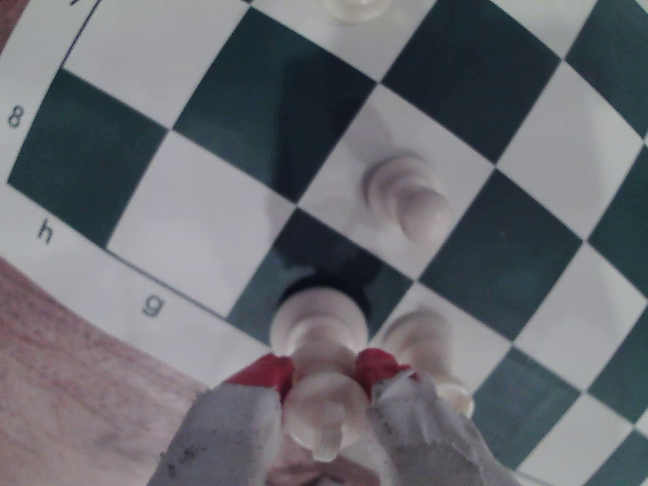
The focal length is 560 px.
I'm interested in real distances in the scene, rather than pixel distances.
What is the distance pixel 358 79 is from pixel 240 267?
56 mm

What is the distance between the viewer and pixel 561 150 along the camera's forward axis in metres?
0.133

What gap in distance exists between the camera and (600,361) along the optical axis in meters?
0.153

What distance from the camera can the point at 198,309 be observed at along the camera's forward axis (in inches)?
5.68

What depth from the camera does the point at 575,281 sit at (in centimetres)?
14.4

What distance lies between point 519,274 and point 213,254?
82 mm

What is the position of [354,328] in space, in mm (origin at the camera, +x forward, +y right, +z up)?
(136, 8, -21)

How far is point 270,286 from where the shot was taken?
0.468 ft

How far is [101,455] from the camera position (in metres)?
0.161

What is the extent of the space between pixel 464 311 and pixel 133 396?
9.9 cm

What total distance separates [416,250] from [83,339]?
98 mm

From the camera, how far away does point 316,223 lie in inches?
5.43

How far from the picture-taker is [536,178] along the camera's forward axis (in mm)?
135

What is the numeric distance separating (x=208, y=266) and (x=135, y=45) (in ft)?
0.200

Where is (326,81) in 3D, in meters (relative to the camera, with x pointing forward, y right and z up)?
(0.128, 0.001, 0.039)

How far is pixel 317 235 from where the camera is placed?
0.139 metres

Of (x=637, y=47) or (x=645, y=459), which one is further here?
(x=645, y=459)

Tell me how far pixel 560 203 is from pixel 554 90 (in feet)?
0.101

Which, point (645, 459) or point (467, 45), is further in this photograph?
point (645, 459)

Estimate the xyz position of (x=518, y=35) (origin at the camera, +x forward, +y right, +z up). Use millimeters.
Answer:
(124, 50, 53)

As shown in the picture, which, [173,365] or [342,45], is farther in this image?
[173,365]
